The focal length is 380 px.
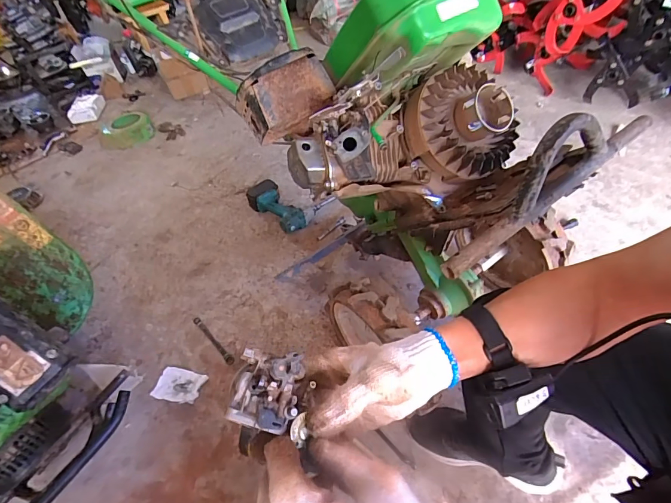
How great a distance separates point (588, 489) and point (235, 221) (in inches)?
50.73

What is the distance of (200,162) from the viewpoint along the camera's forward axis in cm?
183.4

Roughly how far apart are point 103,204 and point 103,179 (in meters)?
0.234

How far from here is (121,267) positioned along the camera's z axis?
134.0cm

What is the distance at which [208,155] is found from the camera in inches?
74.40

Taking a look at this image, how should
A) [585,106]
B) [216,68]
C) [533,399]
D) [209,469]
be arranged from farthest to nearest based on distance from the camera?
[585,106] → [216,68] → [209,469] → [533,399]

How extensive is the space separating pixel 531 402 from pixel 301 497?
0.764 ft

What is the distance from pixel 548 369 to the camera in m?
0.386

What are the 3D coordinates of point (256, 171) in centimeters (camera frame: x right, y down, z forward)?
(-36.4, -36.9, 172.5)

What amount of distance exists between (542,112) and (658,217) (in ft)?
2.350

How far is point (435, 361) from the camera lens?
35.2 centimetres

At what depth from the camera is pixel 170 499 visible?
2.617 feet

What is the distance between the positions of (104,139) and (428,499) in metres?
2.189

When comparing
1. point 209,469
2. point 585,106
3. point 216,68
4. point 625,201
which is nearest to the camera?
point 209,469

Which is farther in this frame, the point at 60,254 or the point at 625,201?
the point at 625,201

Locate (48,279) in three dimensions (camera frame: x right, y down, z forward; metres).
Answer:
(-0.698, 0.069, 0.914)

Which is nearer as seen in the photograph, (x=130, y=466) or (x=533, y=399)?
(x=533, y=399)

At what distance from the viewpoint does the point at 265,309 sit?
44.46 inches

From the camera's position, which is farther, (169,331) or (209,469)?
(169,331)

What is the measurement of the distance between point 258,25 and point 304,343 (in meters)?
0.902

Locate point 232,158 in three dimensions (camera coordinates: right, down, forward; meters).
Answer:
(-0.493, -0.444, 1.796)

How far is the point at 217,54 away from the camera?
1041 millimetres

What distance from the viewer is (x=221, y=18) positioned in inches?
40.30
